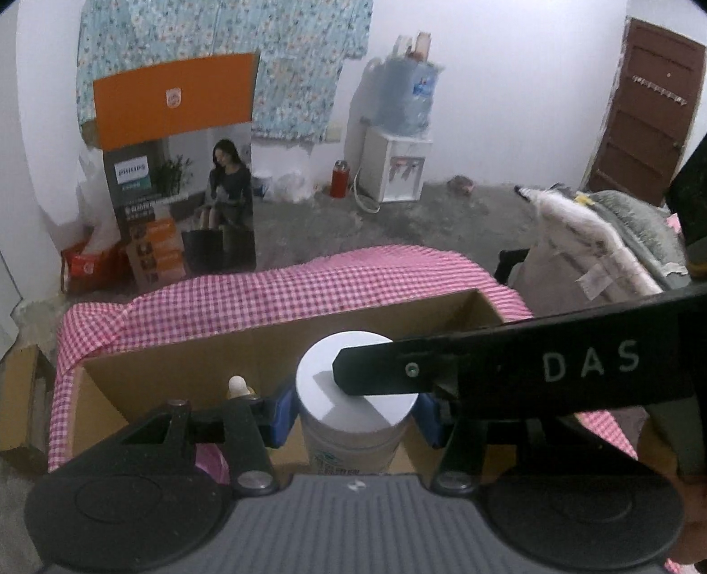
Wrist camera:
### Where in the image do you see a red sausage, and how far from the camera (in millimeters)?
The camera can't see the red sausage from here.

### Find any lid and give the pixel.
(319, 378)

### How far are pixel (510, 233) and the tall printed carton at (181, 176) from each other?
Close to 1521 millimeters.

